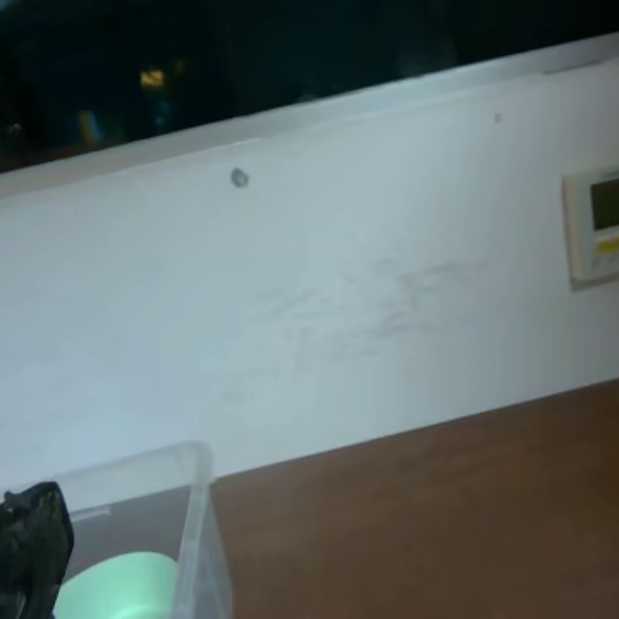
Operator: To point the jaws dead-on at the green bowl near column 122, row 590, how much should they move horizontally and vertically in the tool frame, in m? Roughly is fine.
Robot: 0.17 to the left, 0.31 down
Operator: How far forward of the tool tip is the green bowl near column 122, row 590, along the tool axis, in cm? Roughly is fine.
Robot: 23
